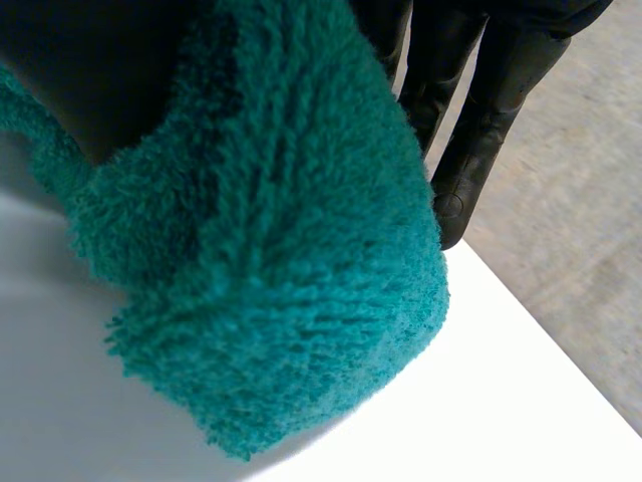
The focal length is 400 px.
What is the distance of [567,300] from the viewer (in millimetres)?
536

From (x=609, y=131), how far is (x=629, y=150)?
1.45 inches

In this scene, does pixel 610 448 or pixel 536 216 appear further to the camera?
pixel 536 216

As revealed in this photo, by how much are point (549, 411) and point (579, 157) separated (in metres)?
0.412

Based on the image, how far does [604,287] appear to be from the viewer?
513 mm

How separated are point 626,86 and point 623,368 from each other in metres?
0.370

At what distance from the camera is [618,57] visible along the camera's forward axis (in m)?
0.540

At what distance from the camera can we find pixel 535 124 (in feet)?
1.948

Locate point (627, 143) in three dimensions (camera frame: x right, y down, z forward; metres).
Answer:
(0.412, -0.126, 0.520)

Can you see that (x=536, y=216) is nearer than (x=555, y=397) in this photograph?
No

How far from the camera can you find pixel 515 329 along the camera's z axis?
0.407 metres

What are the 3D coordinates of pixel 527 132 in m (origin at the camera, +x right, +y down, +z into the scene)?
(0.320, -0.161, 0.599)

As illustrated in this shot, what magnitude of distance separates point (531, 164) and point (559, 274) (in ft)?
0.552

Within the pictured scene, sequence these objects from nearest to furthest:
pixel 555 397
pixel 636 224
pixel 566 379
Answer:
pixel 555 397 < pixel 566 379 < pixel 636 224

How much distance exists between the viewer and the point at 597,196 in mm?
532

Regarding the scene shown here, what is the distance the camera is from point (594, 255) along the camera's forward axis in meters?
0.524

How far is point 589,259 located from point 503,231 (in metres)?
0.117

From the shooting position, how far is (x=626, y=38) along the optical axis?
53.7 cm

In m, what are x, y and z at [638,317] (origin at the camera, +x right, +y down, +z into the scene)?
(0.399, 0.100, 0.487)

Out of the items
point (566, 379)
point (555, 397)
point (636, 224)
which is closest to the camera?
point (555, 397)

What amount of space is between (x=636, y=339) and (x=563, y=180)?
22.6 centimetres

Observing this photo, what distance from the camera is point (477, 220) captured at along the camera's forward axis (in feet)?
2.058

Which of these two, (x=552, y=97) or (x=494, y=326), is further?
(x=552, y=97)
